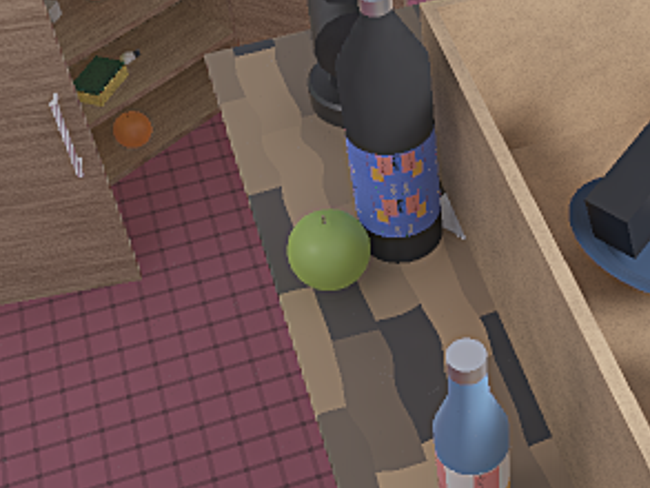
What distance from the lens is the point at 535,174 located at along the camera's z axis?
4.267ft

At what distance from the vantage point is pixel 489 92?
1.262m

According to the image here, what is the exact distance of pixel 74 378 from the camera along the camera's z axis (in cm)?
210.4

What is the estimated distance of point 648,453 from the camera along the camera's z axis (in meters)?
0.800

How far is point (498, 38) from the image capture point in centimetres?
121.3

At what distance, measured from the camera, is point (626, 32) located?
124.5 cm

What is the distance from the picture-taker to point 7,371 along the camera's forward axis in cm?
213.4

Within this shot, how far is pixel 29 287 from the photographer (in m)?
2.213

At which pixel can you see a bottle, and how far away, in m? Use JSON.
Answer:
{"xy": [389, 129], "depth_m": 1.103}
